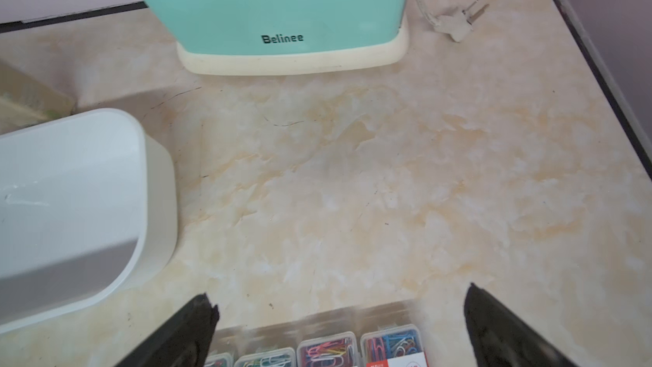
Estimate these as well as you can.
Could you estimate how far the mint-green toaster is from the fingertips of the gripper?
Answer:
250 millimeters
